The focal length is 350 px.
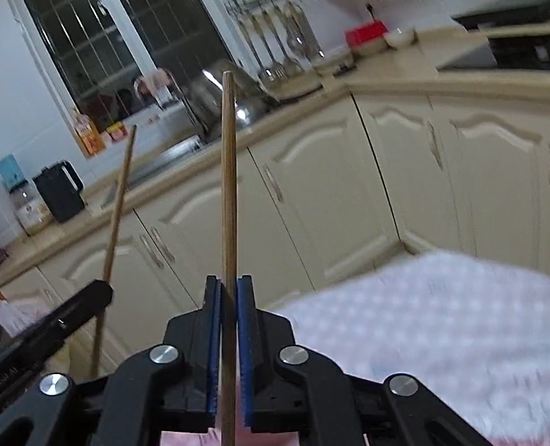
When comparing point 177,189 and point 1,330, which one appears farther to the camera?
point 177,189

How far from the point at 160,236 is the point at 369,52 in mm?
1243

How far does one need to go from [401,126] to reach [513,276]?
2.618 feet

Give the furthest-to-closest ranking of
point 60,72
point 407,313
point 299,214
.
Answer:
1. point 60,72
2. point 299,214
3. point 407,313

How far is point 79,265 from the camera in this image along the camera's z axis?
106.7cm

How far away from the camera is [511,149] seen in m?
0.647

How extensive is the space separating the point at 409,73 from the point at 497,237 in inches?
20.75

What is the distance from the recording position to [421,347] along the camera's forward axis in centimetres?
30.9

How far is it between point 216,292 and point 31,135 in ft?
5.527

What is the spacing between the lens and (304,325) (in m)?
0.411

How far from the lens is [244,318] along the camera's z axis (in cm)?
9.8

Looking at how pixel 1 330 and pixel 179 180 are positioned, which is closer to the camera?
pixel 1 330

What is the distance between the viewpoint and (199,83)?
4.244 ft

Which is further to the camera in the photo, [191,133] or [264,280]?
[191,133]

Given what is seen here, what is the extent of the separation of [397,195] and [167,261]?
87.2 cm

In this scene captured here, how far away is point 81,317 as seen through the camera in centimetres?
16.9

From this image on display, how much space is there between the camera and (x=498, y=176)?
0.734 metres

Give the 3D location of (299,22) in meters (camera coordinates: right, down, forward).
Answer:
(0.147, -0.992, 1.560)

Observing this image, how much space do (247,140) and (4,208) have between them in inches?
45.69

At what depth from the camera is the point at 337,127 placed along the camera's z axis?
1.202 m

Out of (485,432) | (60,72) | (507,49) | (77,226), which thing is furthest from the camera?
(60,72)

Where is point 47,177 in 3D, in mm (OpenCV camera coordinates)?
(-867, -164, 1146)

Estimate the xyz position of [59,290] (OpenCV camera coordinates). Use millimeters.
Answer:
(-752, 254, 1069)
